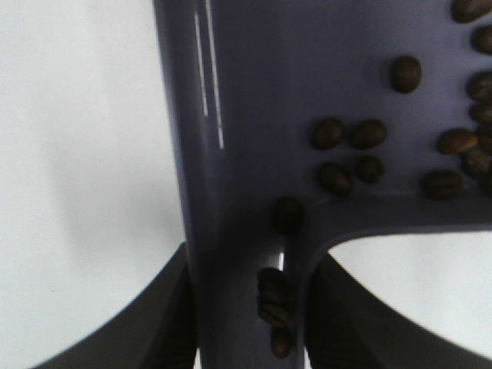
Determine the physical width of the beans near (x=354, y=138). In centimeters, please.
Approximately 1.1 cm

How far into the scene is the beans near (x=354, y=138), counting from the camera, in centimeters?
Approximately 11.9 cm

